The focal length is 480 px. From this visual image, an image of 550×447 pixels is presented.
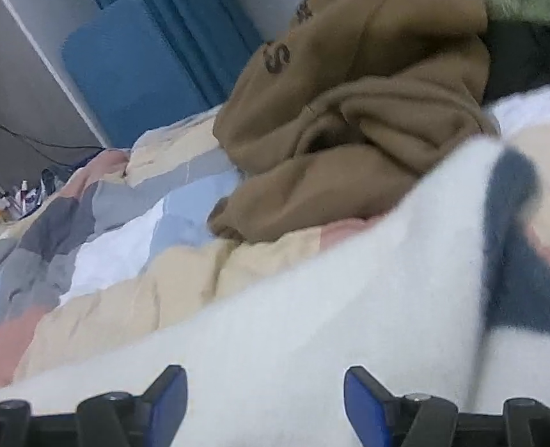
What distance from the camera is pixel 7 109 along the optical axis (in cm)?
164.4

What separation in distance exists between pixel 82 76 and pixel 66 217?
959 millimetres

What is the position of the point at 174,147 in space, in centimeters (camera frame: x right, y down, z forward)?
(-20.1, -15.6, 93.3)

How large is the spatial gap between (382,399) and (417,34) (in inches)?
18.10

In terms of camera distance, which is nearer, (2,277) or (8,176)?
(2,277)

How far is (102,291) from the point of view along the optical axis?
0.603 meters

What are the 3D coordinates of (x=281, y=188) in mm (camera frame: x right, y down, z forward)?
(7, -36, 492)

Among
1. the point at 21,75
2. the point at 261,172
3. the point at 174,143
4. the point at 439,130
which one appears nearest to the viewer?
the point at 439,130

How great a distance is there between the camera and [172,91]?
5.373ft

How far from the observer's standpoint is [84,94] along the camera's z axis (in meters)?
1.660

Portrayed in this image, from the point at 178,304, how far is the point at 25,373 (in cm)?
26.1

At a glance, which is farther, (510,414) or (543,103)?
(543,103)

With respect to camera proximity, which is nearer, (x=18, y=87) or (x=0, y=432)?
(x=0, y=432)

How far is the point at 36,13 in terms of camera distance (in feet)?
5.254

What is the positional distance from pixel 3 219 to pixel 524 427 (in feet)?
5.832

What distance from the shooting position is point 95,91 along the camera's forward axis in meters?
1.652

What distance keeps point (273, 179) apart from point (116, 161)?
62.7 centimetres

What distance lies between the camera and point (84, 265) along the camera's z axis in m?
0.716

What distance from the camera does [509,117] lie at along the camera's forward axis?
0.428 m

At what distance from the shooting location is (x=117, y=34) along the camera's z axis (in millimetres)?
1551

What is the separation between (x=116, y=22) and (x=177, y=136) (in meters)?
0.862

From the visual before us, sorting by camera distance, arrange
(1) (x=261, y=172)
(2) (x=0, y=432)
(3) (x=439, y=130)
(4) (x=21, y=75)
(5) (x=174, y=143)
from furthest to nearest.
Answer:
(4) (x=21, y=75) → (5) (x=174, y=143) → (1) (x=261, y=172) → (3) (x=439, y=130) → (2) (x=0, y=432)

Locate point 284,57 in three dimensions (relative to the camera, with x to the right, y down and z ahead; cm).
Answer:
(1.3, -20.5, 55.7)
